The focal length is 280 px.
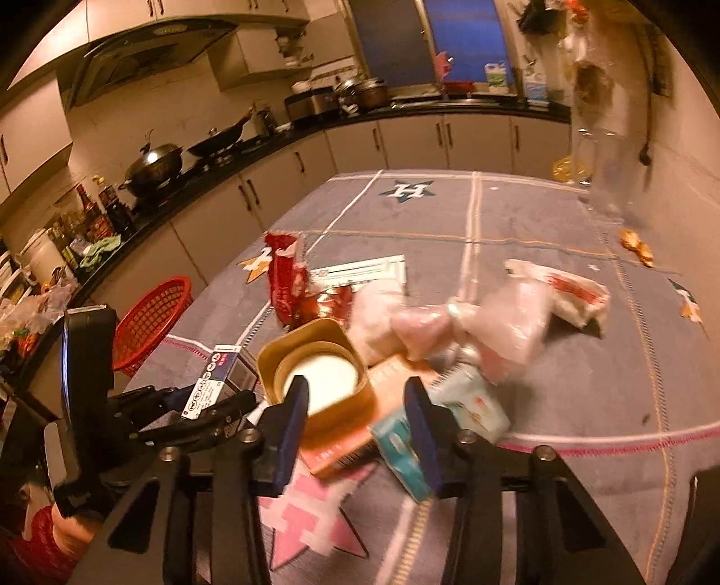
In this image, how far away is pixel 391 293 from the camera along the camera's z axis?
0.654 feet

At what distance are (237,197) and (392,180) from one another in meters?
0.803

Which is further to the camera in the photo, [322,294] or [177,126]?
[177,126]

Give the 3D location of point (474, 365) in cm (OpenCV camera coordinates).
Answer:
(7.2, 3.3, 15.2)

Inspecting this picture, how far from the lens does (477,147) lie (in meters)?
1.162

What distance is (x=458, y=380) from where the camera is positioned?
149 millimetres

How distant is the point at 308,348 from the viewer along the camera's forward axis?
0.630ft

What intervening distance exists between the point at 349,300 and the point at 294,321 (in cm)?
5.6

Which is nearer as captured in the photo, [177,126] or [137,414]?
[137,414]

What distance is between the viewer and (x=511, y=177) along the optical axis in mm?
438

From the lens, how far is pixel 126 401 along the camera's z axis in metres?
0.155

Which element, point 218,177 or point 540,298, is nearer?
point 540,298

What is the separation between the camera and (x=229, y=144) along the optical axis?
1127 millimetres

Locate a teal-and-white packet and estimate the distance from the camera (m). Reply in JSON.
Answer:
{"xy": [405, 450], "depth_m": 0.137}

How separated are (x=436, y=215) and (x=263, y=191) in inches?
40.58

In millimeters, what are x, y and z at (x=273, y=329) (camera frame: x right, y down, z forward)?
(-84, 19, 277)

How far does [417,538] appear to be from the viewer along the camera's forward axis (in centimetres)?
12.0

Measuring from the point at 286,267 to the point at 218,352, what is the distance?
0.097 m
